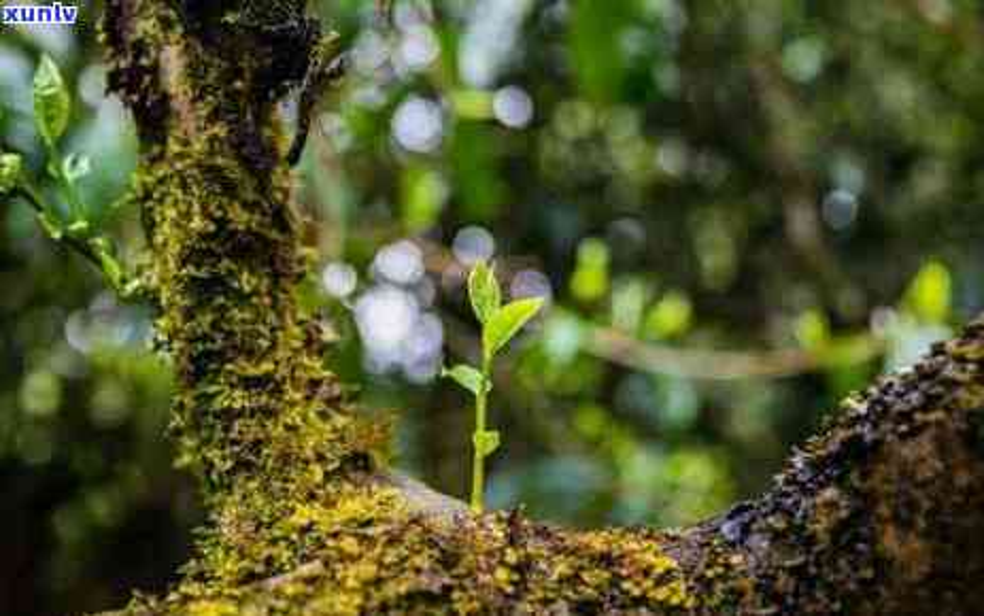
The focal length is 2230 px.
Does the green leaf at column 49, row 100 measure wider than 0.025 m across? no
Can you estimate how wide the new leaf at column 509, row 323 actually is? Just about 0.011 m.
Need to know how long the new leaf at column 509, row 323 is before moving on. Best guess, 0.026 m.
